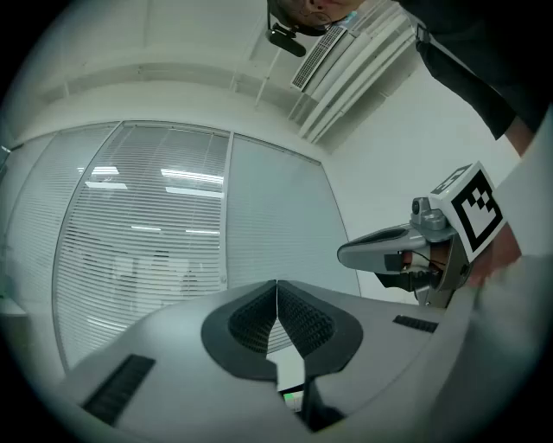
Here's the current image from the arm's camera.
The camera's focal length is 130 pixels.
From the lens, the spot at 254,102 is about 149.4 cm away.
The distance between the camera and the spot at 304,311 comes out to 7.1 cm.
The distance separating the spot at 254,102 and the spot at 257,145 is roughly 110.6 cm.
The camera is separated from the spot at 245,124 by 116.1 cm.
From where the picture was taken, the spot at 362,153 is about 124.9 cm away.
By my estimate, the spot at 257,145 is 110.4 cm from the camera.
Looking through the camera, the spot at 257,113 is about 136.2 cm away.
